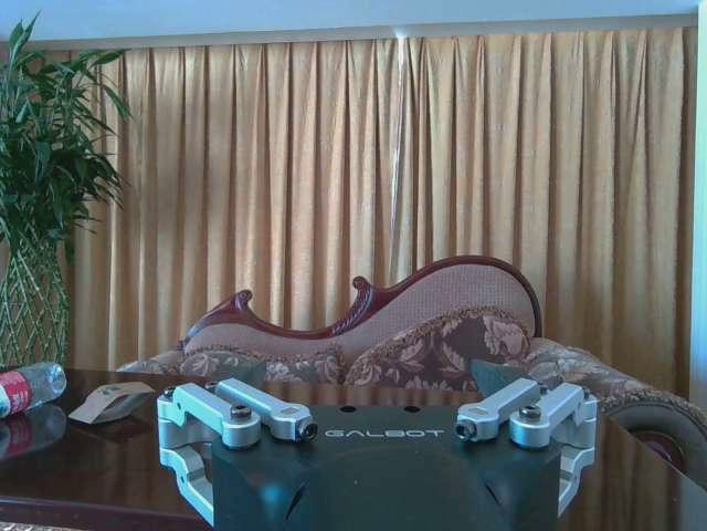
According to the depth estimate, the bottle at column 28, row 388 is 0.65 m from the camera.
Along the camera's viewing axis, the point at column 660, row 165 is 2.40 m out.
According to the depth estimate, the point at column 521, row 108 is 2.49 m from the camera.
